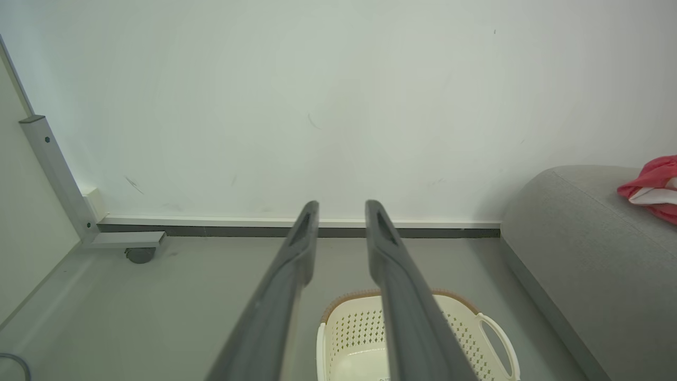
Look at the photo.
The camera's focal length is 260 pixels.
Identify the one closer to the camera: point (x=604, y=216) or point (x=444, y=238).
point (x=604, y=216)
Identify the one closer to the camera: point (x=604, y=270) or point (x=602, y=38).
point (x=604, y=270)
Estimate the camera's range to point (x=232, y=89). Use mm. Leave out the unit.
556
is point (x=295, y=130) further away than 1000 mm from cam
No.
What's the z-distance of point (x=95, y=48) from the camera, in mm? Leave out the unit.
485
